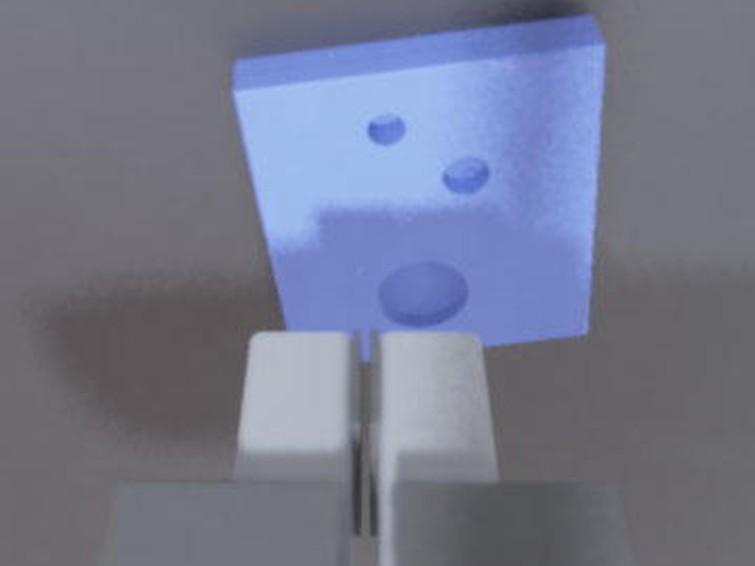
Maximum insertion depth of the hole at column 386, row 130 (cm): 0.6
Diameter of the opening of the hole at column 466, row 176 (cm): 0.8
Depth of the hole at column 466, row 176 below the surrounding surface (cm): 0.4
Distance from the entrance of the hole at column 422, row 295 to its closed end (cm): 0.3
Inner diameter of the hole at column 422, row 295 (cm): 1.7
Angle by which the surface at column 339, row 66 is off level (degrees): 90
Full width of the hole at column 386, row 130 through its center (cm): 0.6
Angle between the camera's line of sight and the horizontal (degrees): 46
